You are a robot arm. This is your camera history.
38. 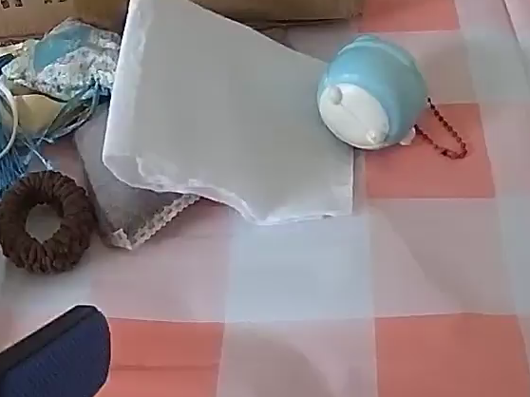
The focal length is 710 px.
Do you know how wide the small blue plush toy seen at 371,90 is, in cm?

4.4 centimeters

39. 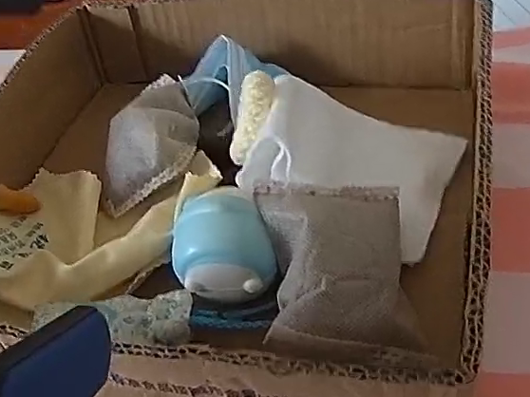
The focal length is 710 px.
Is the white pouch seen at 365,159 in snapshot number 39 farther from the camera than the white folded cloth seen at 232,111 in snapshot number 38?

Yes

